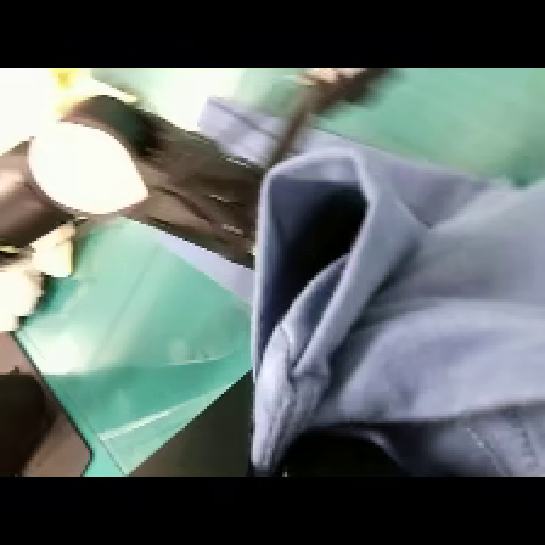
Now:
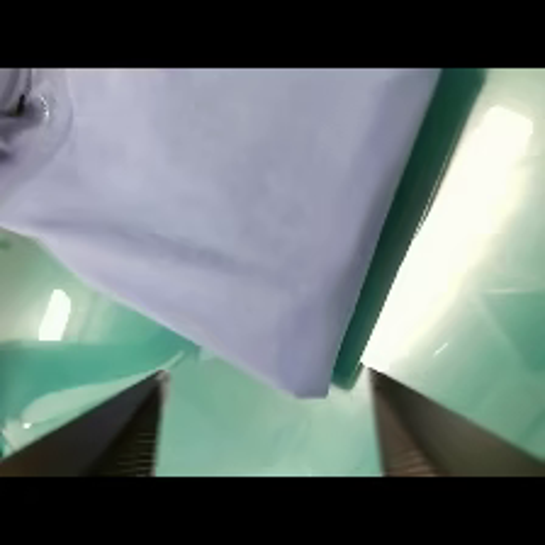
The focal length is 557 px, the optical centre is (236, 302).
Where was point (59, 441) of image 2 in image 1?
on the gripper
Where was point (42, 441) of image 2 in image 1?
on the gripper
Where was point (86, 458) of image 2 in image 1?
on the gripper
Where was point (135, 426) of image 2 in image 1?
on the gripper
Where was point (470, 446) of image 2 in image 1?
on the gripper
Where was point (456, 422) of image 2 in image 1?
on the gripper
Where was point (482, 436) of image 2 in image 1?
on the gripper
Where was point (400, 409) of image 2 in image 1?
on the gripper
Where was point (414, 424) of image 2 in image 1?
on the gripper
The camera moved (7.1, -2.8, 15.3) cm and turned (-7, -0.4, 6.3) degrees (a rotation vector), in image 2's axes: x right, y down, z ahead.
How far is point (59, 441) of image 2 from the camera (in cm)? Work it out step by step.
Same point in image 1: it moves with the camera, so can't triangulate
Estimated depth ≈ 11.6 cm
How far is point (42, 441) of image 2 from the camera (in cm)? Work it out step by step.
Same point in image 1: it moves with the camera, so can't triangulate
Estimated depth ≈ 11.7 cm
